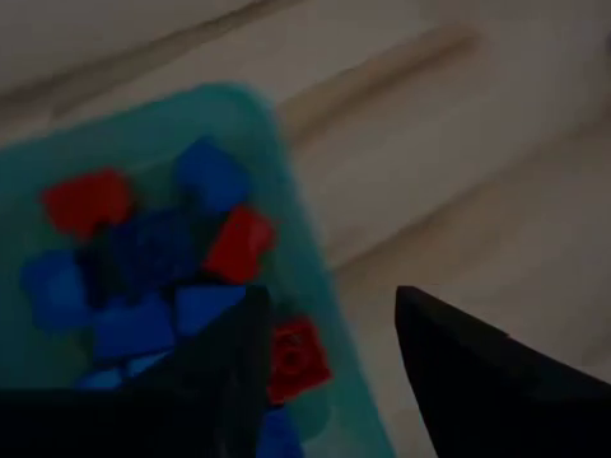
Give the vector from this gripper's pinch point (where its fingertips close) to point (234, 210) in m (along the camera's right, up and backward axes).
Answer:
(-0.040, 0.028, -0.075)

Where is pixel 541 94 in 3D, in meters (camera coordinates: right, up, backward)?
(0.144, 0.082, -0.252)

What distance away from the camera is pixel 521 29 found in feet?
0.817

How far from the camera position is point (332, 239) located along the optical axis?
226 millimetres

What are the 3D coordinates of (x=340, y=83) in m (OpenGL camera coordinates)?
(0.019, 0.080, -0.227)

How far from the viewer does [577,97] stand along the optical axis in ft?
0.844

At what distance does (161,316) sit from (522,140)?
0.226 meters

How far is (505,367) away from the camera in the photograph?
0.063m

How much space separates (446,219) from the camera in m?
0.240

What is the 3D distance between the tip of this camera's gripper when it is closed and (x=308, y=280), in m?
0.109

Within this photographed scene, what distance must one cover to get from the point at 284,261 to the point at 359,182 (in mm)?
61

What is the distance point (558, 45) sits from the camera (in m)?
0.254

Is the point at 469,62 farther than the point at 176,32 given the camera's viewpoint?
Yes

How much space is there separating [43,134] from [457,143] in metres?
0.220

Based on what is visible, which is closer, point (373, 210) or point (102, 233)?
point (102, 233)

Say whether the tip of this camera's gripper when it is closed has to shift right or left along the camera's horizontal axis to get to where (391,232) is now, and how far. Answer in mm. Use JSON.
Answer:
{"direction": "right", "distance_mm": 40}

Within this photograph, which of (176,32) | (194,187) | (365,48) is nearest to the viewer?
(194,187)

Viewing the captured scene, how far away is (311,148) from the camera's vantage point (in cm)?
22.4

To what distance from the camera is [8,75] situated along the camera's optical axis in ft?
0.636

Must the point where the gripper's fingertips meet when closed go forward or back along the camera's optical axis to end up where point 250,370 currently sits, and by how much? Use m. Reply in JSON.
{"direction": "back", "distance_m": 0.031}

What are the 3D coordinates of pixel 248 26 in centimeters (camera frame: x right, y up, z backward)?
(-3.0, 10.7, -21.7)

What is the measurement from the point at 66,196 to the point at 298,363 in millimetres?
126

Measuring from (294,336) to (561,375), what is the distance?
147 mm

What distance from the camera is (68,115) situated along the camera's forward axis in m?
0.199

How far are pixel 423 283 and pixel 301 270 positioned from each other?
2.88 inches

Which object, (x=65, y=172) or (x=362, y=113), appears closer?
(x=65, y=172)

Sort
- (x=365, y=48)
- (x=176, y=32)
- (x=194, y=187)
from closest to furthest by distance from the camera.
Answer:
(x=194, y=187) → (x=176, y=32) → (x=365, y=48)
